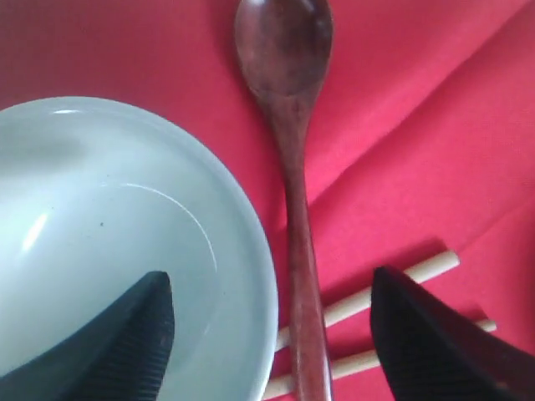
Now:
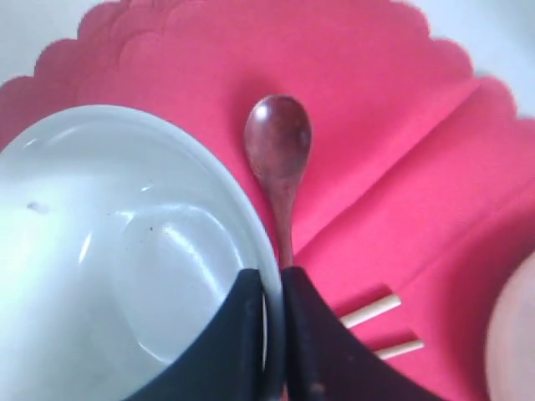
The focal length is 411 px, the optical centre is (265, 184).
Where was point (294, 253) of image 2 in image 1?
[309, 202]
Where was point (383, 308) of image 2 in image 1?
[437, 275]
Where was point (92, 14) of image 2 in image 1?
out of view
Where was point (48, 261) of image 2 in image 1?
out of view
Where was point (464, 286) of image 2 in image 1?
out of view
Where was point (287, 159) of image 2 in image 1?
[296, 66]
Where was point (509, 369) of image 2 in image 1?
out of view
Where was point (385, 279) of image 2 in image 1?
[441, 234]
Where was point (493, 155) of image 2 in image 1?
out of view
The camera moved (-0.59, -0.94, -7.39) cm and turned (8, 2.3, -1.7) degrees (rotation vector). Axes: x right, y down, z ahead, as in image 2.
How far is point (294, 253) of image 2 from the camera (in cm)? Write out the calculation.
In image 1: (309, 202)
Lens distortion: small
Without the rotation = (309, 202) rotated by (-8, -2.3, 1.7) degrees = (292, 261)
Shift in y = 261 − 253 = 8 px, too small to triangulate
Depth by eye ≈ 24.8 cm
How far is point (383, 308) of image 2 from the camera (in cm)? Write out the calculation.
In image 1: (437, 275)
Lens distortion: small
Without the rotation = (437, 275) rotated by (-8, -2.3, 1.7) degrees = (421, 341)
Shift in x = 421 − 383 = 38 px
Pixels from centre = 421 − 265 = 156 px
Depth = (focal length × move right − pixels from centre × move ahead) ÷ shift = (411 × (-0.59) − 156 × (-7.39)) ÷ 38 = (-242.49 − (-1152.84)) ÷ 38 = 910.35 ÷ 38 = 24.0 cm
